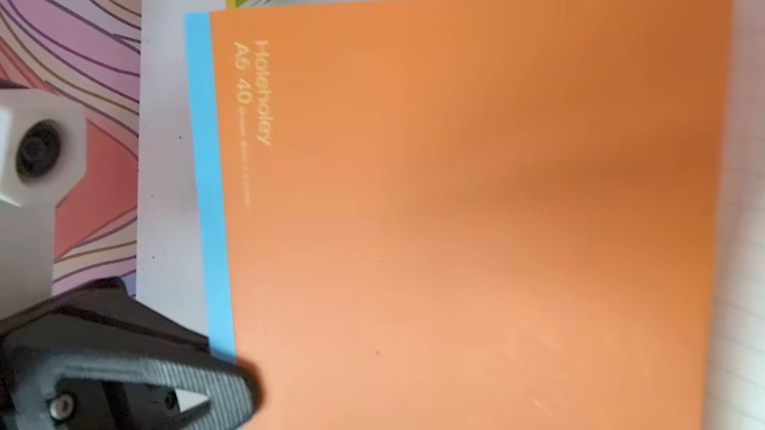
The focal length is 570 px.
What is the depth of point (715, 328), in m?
0.155
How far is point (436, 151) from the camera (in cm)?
16.4
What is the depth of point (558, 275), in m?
0.158
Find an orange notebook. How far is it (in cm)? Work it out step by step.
Pixel: (460, 160)
Edges: (253, 367), (708, 341)
Span in pixels = √((708 − 253)² + (367 − 341)²) = 456 px
Real span ≈ 13.9 cm
Depth = focal length × real span ÷ span in pixels = 570 × 13.9 ÷ 456 = 17.4 cm
